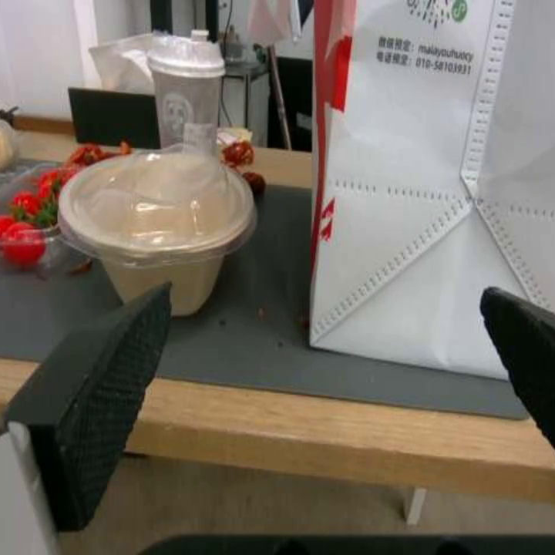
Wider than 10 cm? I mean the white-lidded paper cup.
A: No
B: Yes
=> A
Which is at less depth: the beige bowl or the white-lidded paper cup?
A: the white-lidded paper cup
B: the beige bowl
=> B
